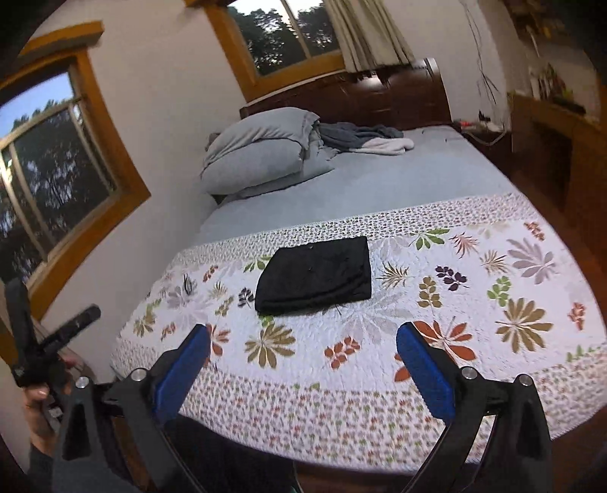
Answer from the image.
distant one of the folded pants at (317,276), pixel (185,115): pixel (185,115)
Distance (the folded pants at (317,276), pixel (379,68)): 70.5 in
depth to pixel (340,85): 58.3 in
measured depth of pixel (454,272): 19.0 in
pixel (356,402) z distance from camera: 14.4 in
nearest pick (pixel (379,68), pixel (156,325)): pixel (156,325)
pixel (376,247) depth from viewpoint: 26.6 in
